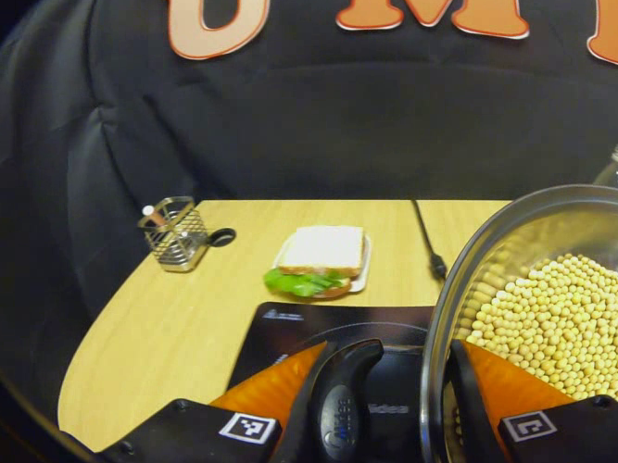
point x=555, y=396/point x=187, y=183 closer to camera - Point x=555, y=396.
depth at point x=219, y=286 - 43cm.
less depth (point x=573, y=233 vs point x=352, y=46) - Point x=573, y=233.
